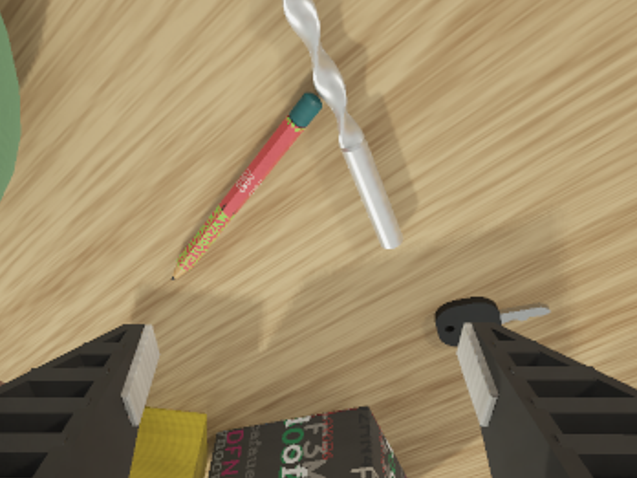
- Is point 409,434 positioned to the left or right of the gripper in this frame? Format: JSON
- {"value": "right"}
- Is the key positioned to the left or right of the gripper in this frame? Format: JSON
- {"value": "right"}
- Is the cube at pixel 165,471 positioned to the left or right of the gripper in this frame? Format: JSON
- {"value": "left"}
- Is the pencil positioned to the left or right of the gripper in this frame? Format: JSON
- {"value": "left"}
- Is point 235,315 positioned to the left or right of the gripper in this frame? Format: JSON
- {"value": "left"}
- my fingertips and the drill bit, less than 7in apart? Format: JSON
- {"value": true}
